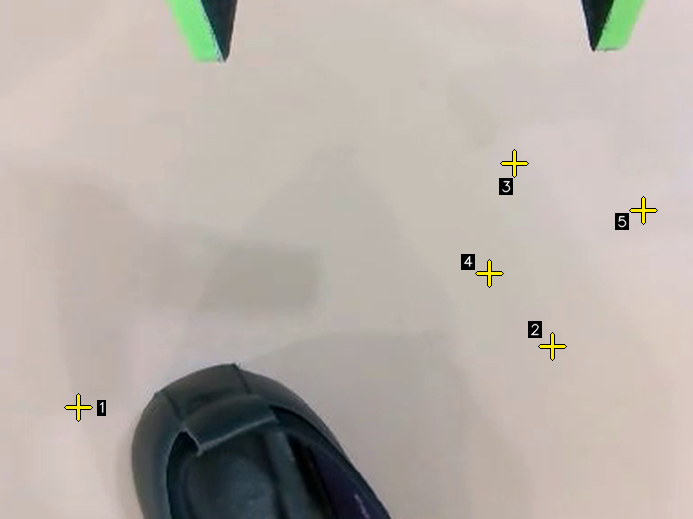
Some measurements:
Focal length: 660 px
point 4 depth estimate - 33.0 cm.
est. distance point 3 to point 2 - 10.3 cm.
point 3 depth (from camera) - 35.3 cm.
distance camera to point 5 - 37.2 cm.
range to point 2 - 32.9 cm.
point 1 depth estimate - 25.8 cm.
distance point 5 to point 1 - 32.9 cm.
